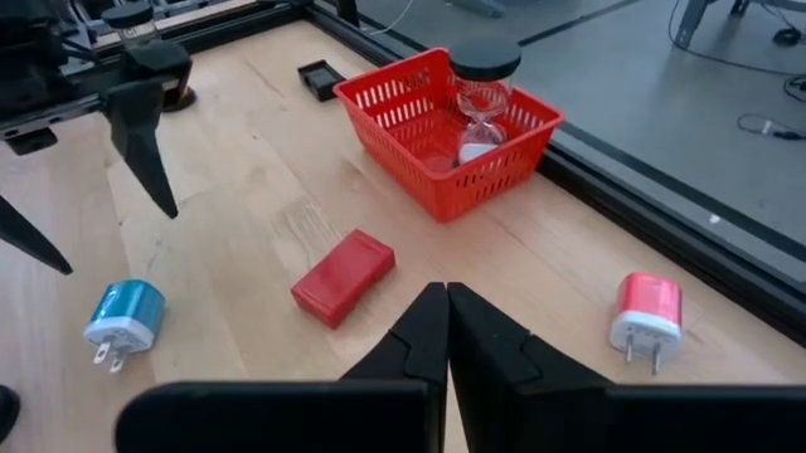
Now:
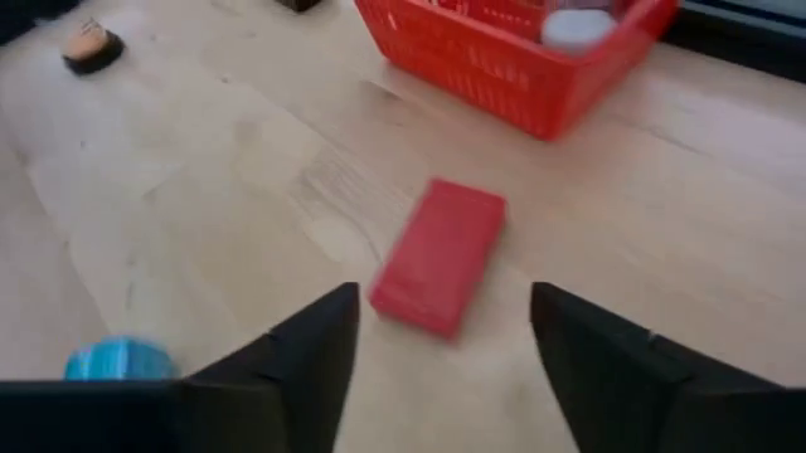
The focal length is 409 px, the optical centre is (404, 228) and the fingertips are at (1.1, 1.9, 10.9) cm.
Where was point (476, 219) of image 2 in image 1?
[370, 259]
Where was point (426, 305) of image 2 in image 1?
[322, 302]
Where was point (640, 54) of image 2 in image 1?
[516, 177]
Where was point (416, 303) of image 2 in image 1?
[317, 300]
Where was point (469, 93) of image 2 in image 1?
[402, 181]
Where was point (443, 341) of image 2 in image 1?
[330, 330]
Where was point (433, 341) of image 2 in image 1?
[324, 329]
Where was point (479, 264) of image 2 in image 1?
[364, 287]
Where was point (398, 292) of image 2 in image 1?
[310, 292]
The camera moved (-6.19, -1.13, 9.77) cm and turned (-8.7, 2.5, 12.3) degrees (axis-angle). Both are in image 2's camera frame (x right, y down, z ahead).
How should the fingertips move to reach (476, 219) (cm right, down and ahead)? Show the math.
In image 1: (370, 259)
Lens distortion: small
Corrected for the turn = (370, 259) rotated by (8.7, -2.5, -12.3) degrees = (353, 206)
Parallax in x = 353 - 476 = -123 px
Pixels from centre = 353 - 404 = -51 px
Depth = (focal length × move right - pixels from centre × move ahead) / parallax = (409 × (-6.19) - (-51) × 9.77) / (-123) = (-2531.71 - (-498.27)) / (-123) = -2033.44 / (-123) = 16.5 cm
Right of the camera = (x - centre x) × depth / focal length = (476 - 404) × 16.5 / 409 = 2.9 cm
Down from the camera = (y - centre y) × depth / focal length = (219 - 228) × 16.5 / 409 = -0.4 cm
From the fingertips = (right, down, depth) - fingertips = (2.9, -0.4, 16.5) - (1.1, 1.9, 10.9) = (1.8, -2.3, 5.6) cm
Between the fingers? no
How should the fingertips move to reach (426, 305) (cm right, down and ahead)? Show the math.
In image 1: (322, 302)
Lens distortion: small
Corrected for the turn = (322, 302) rotated by (8.7, -2.5, -12.3) degrees = (316, 257)
Parallax in x = 316 - 426 = -110 px
Pixels from centre = 316 - 404 = -88 px
Depth = (focal length × move right - pixels from centre × move ahead) / parallax = (409 × (-6.19) - (-88) × 9.77) / (-110) = (-2531.71 - (-859.76)) / (-110) = -1671.95 / (-110) = 15.2 cm
Right of the camera = (x - centre x) × depth / focal length = (426 - 404) × 15.2 / 409 = 0.8 cm
Down from the camera = (y - centre y) × depth / focal length = (305 - 228) × 15.2 / 409 = 2.9 cm
From the fingertips = (right, down, depth) - fingertips = (0.8, 2.9, 15.2) - (1.1, 1.9, 10.9) = (-0.3, 1.0, 4.3) cm
Between the fingers? no
